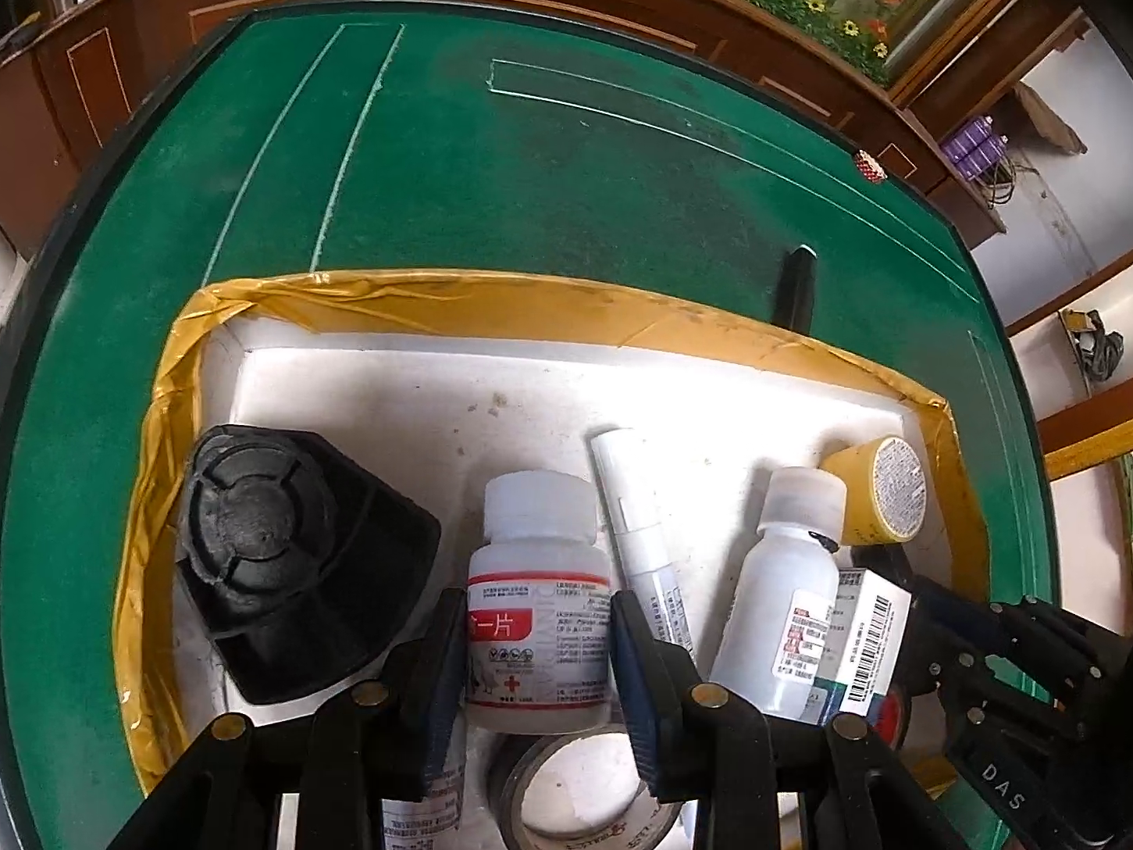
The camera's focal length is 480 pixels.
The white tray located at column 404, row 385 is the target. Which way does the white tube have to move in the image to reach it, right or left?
left
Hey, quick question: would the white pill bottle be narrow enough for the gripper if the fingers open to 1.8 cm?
no
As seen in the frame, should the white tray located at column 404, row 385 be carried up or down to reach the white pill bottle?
down
